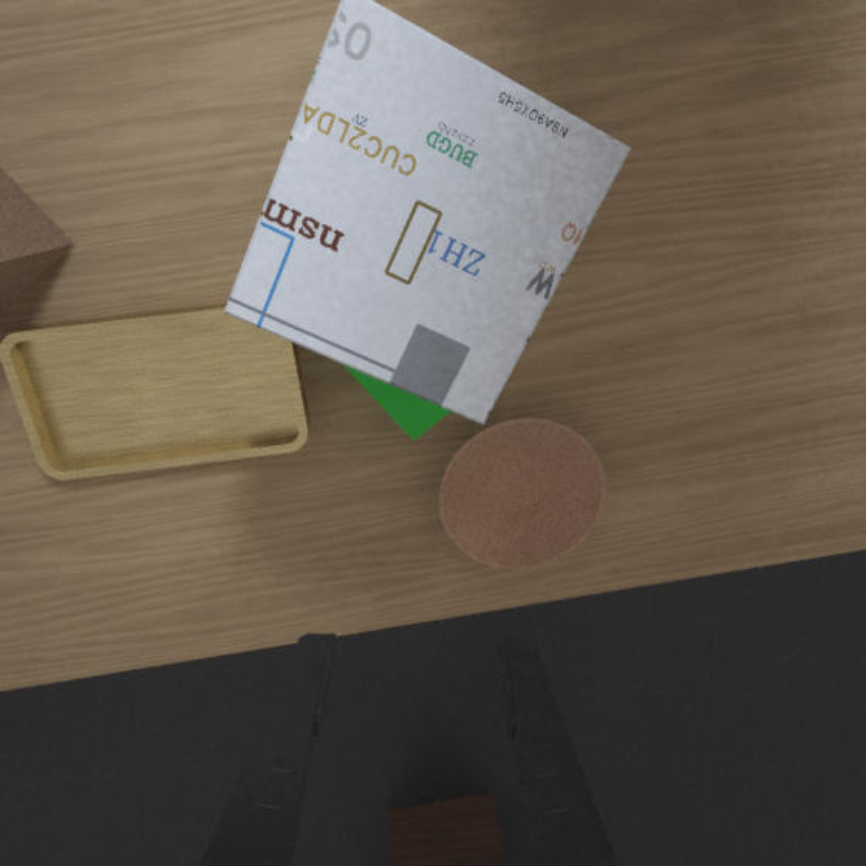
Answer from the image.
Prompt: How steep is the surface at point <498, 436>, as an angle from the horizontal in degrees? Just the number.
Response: 42

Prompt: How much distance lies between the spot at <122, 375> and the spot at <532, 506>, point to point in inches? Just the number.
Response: 9.4

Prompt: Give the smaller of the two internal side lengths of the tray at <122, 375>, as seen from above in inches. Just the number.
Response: 2.8

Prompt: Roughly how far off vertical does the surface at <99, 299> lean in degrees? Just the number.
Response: 90

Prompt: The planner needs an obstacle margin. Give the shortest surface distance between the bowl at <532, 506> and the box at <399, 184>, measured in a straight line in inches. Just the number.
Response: 2.8

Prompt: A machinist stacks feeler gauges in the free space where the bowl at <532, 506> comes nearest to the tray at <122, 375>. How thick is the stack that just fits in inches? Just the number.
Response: 3.0

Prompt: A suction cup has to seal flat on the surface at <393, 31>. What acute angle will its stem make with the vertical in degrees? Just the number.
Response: 0

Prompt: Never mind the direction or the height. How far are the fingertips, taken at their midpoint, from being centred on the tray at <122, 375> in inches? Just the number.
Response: 4.8

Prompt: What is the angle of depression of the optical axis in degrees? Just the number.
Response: 68

